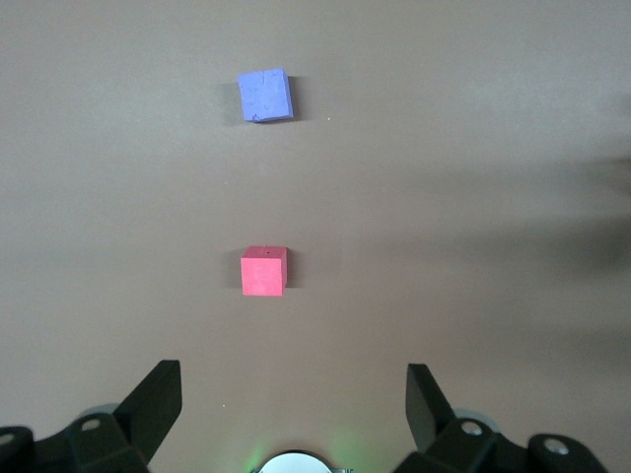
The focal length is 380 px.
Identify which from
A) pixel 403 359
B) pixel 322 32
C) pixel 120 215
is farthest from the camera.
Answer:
pixel 403 359

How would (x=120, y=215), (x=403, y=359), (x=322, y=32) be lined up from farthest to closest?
(x=403, y=359) → (x=120, y=215) → (x=322, y=32)

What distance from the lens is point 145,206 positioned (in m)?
0.601

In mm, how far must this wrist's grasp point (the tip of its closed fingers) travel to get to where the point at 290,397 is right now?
565

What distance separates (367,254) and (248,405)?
0.354m

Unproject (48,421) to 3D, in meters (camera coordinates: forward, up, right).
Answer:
(0.715, -0.341, -0.509)

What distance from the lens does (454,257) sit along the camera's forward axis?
60.5cm

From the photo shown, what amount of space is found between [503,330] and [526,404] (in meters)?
0.156

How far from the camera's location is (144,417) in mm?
119

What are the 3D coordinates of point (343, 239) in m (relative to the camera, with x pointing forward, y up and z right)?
(0.604, 0.001, 0.039)

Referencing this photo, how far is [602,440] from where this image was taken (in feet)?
2.242

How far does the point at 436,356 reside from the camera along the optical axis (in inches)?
25.65

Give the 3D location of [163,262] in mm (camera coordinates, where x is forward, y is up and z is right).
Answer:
(625, -36, -255)

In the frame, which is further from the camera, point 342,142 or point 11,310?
point 11,310

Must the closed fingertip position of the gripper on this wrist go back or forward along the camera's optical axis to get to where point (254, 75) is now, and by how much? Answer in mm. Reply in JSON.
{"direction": "forward", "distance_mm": 327}

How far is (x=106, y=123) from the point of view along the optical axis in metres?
0.569

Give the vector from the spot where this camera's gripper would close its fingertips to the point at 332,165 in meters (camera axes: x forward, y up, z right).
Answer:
(0.410, 0.176, 0.032)

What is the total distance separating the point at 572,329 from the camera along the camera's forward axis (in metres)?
0.630

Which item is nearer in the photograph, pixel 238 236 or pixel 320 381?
pixel 238 236

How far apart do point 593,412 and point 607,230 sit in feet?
1.092

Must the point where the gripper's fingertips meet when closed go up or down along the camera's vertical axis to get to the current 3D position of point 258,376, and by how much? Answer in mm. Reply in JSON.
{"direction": "down", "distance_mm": 179}

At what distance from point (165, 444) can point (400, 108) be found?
2.400 ft

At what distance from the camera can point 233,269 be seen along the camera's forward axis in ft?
2.046

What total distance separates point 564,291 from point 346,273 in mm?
354

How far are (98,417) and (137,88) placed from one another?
563 millimetres

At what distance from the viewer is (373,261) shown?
2.006ft

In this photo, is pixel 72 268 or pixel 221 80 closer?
pixel 221 80
